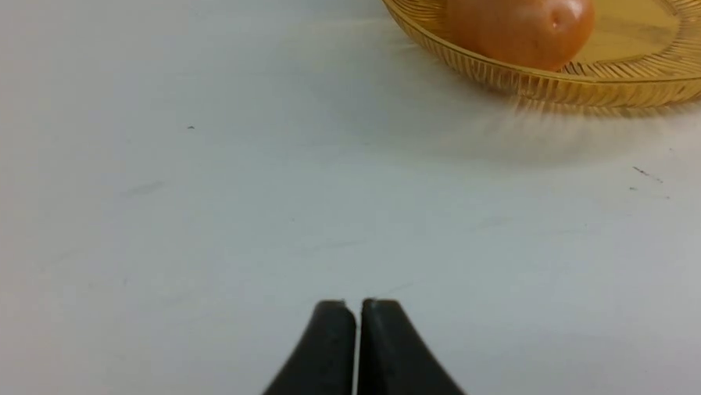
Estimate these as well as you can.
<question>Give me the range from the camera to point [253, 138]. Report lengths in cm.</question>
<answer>Its depth is about 36.1 centimetres.</answer>
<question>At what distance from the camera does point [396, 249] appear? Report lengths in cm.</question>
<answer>I'd say 30.0 centimetres.</answer>
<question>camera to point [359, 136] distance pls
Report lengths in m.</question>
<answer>Maybe 0.357 metres.</answer>
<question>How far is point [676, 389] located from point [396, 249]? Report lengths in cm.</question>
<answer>Around 11.5 centimetres, point to point.</answer>
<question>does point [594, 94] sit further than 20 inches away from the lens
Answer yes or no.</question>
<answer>no</answer>
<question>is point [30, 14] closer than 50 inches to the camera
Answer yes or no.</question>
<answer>yes</answer>
